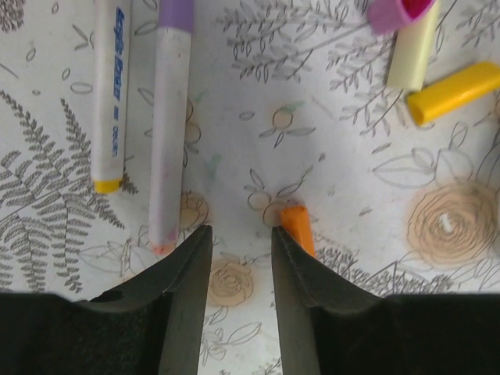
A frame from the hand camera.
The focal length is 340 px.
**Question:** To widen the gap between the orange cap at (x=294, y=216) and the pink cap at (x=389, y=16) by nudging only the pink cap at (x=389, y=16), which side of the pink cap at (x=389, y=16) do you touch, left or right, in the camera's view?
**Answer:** Left.

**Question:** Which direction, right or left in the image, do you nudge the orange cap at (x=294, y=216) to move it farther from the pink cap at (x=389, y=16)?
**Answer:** Left.

